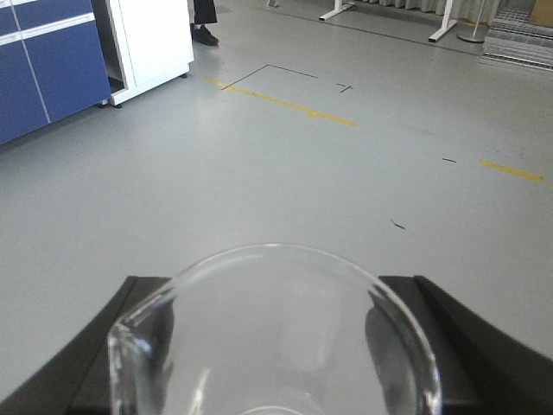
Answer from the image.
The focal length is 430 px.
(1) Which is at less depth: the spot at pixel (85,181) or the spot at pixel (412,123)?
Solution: spot at pixel (85,181)
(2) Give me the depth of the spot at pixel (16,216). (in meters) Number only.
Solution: 1.73
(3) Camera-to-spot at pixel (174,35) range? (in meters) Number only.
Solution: 2.62
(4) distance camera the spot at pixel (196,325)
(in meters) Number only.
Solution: 0.42
